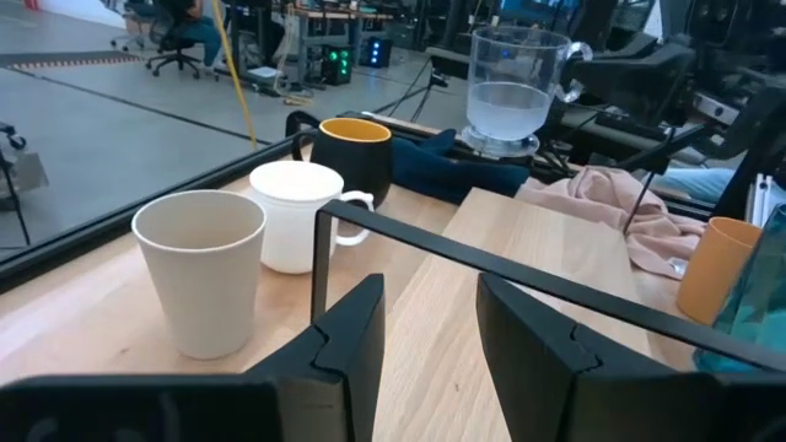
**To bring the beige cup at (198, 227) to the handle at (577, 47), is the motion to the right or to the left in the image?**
right

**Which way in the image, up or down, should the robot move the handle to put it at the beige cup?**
down

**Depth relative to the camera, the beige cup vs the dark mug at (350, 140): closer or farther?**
closer

